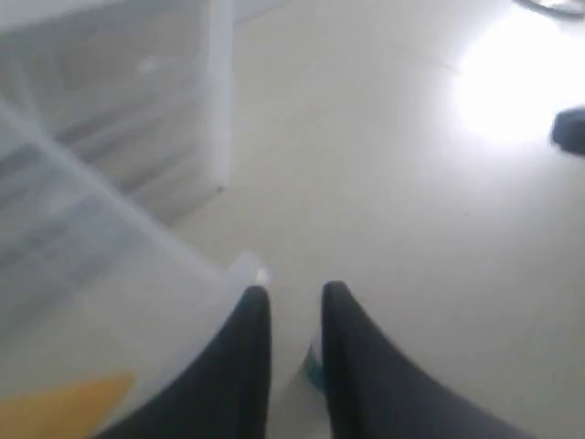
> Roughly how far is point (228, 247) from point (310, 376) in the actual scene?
about 13.9 cm
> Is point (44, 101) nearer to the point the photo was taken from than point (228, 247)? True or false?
true
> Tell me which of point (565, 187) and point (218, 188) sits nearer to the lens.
point (218, 188)
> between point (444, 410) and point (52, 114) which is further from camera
point (52, 114)
